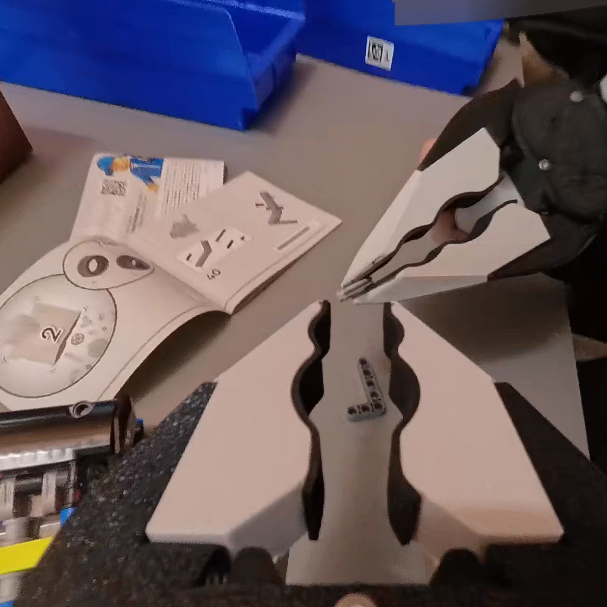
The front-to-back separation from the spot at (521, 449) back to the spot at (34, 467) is 7.6 cm.
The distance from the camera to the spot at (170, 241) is 31.7 cm.
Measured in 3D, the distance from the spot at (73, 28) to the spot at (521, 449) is 49.6 cm.
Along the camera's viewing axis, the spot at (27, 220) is 34.1 cm out.
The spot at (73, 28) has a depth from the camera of 41.4 cm.
